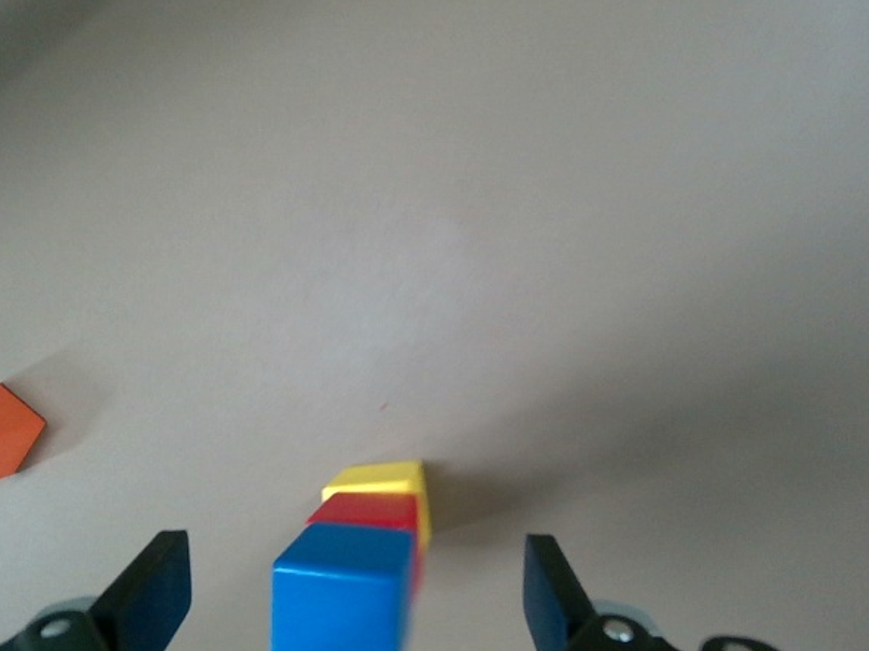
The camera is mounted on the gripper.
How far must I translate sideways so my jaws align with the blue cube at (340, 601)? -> 0.5 inches left.
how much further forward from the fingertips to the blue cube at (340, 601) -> 2.0 inches.
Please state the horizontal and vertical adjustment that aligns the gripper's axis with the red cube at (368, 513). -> 0.2 inches left and 1.5 inches down.
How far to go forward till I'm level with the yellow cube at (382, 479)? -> 6.5 inches.
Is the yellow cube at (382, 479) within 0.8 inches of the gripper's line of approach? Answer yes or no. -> No.
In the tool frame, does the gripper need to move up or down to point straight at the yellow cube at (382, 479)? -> Down.
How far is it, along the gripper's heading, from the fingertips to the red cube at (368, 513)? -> 4.6 inches.
